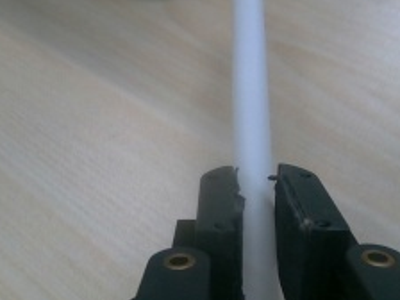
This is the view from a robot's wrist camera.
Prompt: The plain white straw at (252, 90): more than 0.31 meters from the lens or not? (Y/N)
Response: N.

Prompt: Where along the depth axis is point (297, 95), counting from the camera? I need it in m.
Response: Approximately 0.165 meters.

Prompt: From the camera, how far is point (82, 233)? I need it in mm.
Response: Approximately 136 millimeters.

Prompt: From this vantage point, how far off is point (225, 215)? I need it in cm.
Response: Approximately 8.2 centimeters.

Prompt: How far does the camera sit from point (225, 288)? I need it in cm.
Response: Approximately 7.8 centimeters.

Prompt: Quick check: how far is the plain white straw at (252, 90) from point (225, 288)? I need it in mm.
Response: Approximately 70 millimeters.

